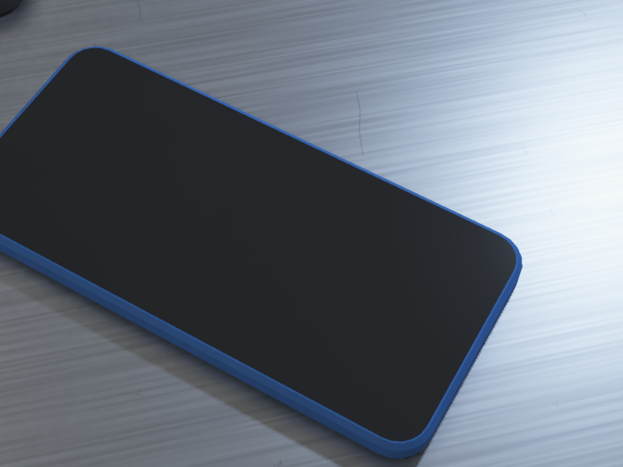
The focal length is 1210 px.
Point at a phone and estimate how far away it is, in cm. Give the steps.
Location: (252, 248)
Edges: (15, 116), (474, 362)
Size in the image = sqrt((474 - 15)^2 + (362 - 116)^2) = 521 px
Real size: about 15.2 cm
Distance = focal length * real size / size in the image = 1210 * 15.2 / 521 = 35.3 cm
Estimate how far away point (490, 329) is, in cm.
32.7
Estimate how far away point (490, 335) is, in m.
0.333
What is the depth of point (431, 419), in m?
0.310
